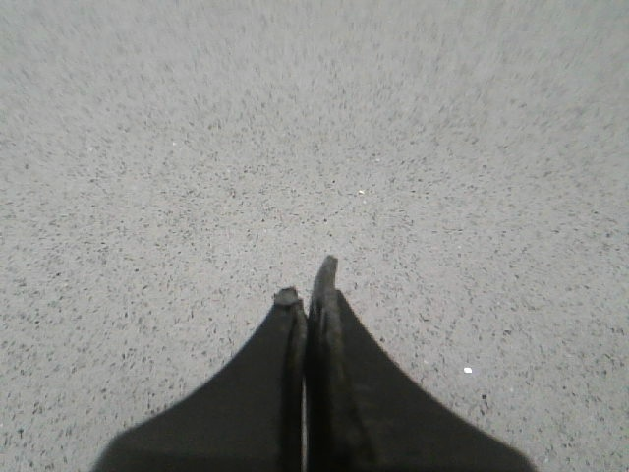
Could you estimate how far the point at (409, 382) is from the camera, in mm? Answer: Close to 79mm.
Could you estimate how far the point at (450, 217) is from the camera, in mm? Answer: Close to 322mm.
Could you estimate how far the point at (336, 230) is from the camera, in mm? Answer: Close to 316mm.
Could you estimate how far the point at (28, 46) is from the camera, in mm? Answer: Close to 409mm.
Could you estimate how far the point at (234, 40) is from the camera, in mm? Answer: Close to 417mm.
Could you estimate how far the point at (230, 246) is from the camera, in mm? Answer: Close to 308mm.
